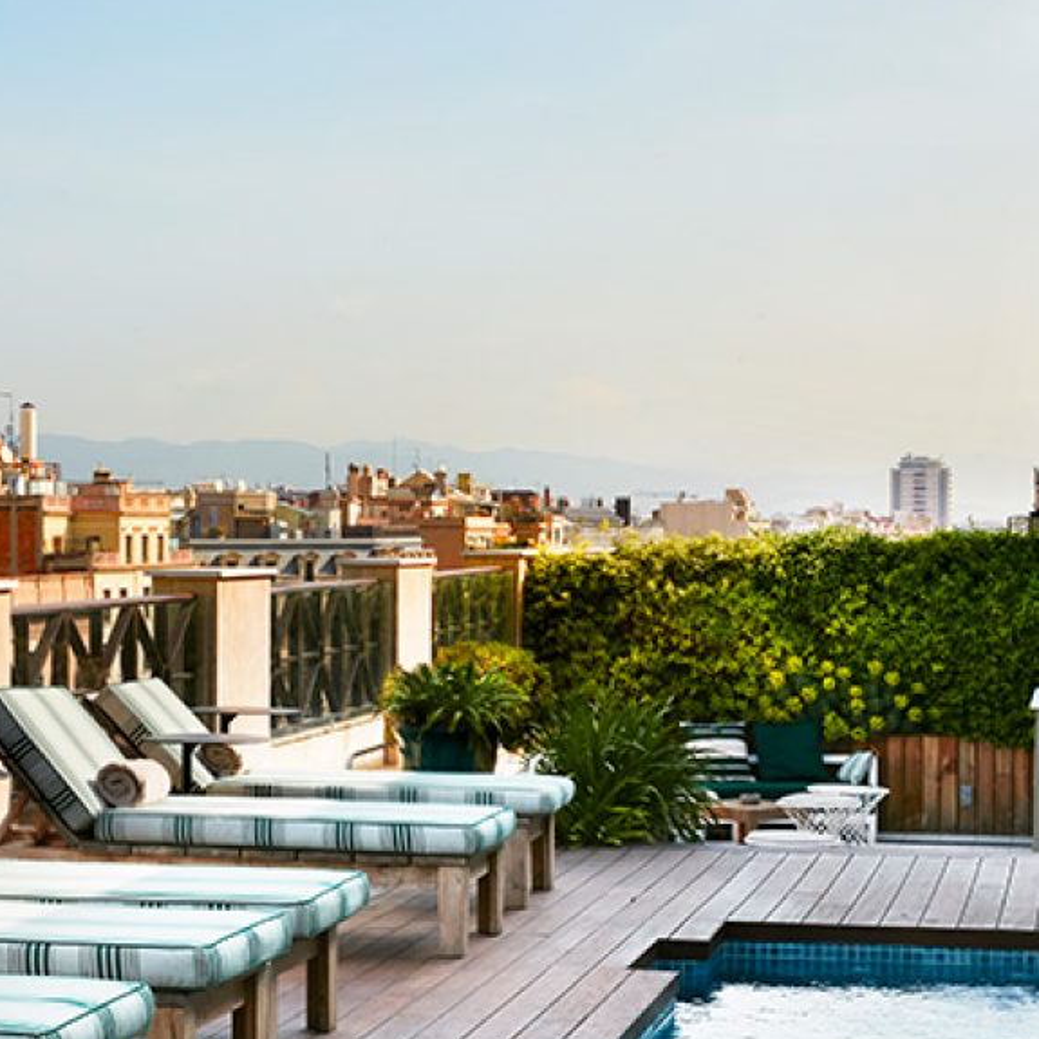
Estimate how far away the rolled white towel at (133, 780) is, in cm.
788.3
